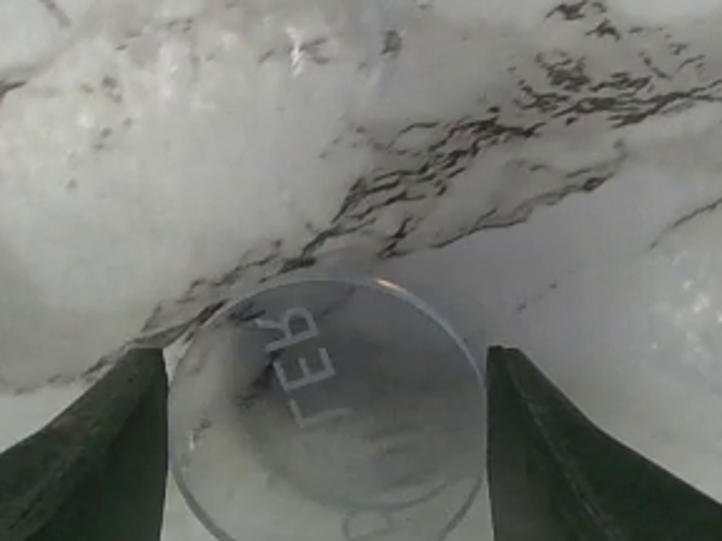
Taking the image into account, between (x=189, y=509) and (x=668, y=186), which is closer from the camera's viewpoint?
(x=668, y=186)

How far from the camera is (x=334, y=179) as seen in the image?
157 millimetres

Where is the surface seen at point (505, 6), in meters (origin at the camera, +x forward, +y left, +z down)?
(0.147, -0.022, -0.040)

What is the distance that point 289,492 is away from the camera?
0.173 meters

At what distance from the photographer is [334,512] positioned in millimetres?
173

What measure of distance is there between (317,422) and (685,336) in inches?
2.45

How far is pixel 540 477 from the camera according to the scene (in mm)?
95

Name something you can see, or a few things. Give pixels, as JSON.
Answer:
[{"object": "clear disc", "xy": [324, 427]}]

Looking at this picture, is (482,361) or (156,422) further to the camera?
(482,361)

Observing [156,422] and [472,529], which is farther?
[472,529]

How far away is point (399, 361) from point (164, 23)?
0.218 ft

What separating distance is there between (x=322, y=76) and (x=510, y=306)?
0.047m

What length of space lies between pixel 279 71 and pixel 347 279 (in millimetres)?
35

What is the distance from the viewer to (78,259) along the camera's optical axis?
0.168 m

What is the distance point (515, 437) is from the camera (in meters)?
0.112

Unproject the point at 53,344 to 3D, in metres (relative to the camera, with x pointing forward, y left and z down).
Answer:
(0.173, 0.054, 0.013)

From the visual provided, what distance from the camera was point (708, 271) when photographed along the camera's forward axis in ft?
0.500

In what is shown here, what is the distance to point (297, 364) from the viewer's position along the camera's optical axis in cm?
16.7
